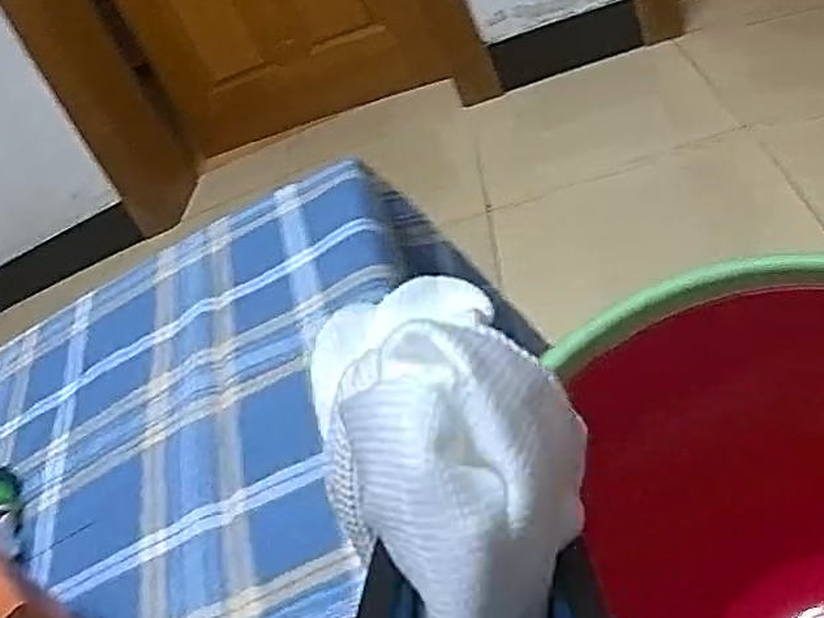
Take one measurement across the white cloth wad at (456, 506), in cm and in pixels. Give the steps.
True span ≈ 3.0 cm
Endpoints: (387, 549), (584, 428)
Span in pixels = √((584 − 387)² + (549 − 428)²) = 231 px
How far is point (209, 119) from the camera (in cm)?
209.0
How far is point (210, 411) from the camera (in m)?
0.340
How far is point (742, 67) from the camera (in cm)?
152.1
